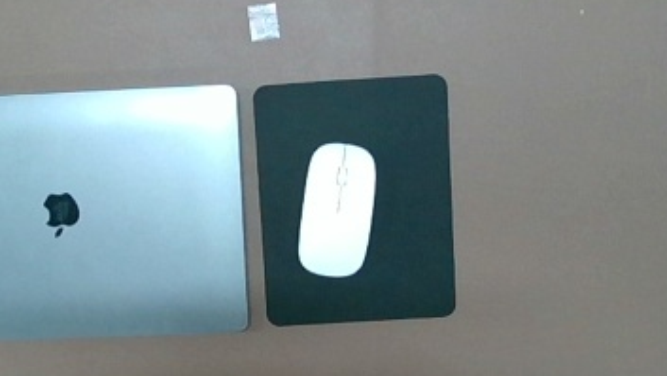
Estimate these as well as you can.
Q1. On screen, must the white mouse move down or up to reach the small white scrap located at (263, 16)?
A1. up

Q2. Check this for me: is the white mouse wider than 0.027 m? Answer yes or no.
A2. yes

